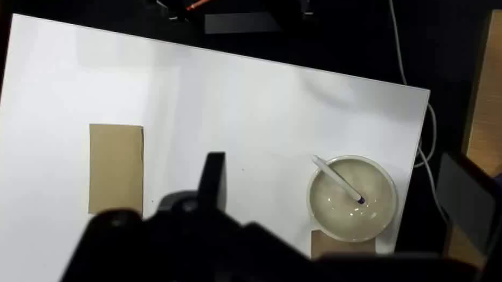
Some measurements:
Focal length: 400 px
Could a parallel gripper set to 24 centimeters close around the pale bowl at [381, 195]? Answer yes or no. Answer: yes
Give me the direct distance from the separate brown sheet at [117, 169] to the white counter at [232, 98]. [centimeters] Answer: 24.1 centimeters
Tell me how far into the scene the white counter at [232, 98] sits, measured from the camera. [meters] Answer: 0.667 meters
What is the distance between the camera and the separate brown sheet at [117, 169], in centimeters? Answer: 70.0 centimeters
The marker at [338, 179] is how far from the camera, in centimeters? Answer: 62.0 centimeters
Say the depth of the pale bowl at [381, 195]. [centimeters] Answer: 61.2 centimeters
